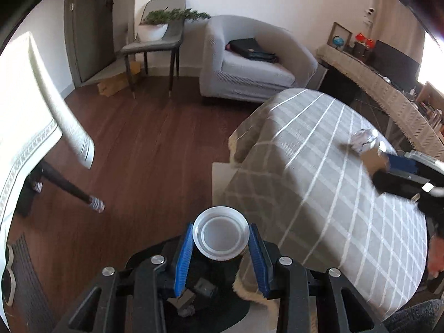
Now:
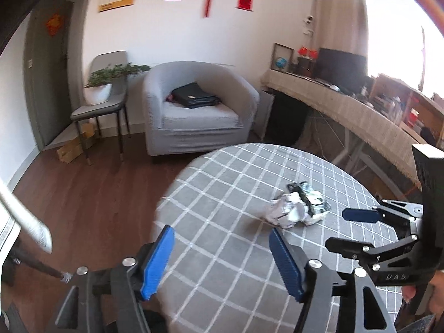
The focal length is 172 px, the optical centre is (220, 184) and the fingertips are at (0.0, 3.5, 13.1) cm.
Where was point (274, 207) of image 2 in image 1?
[360, 136]
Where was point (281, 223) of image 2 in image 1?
[363, 151]
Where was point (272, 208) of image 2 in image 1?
[359, 136]
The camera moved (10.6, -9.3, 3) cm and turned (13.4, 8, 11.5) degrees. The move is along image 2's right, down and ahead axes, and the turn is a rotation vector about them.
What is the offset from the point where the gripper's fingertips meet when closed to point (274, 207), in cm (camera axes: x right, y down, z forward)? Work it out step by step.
Match in image 1: (360, 136)
Lens distortion: too large to triangulate
Estimated depth ≈ 20.6 cm
Right of the camera ≈ 6.7 cm
Down from the camera ≈ 3.0 cm
Offset = (right, down, depth) − fingertips = (6.7, 3.0, 20.6) − (0.0, 3.5, 13.1) = (6.7, -0.5, 7.5) cm
Would the fingertips close on that exact spot? no
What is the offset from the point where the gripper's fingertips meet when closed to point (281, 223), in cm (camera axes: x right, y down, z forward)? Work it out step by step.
Match in image 1: (363, 151)
Lens distortion: too large to triangulate
Estimated depth ≈ 20.9 cm
Right of the camera ≈ 7.9 cm
Down from the camera ≈ 5.2 cm
Offset = (right, down, depth) − fingertips = (7.9, 5.2, 20.9) − (0.0, 3.5, 13.1) = (7.9, 1.7, 7.8) cm
Would the fingertips close on that exact spot? no
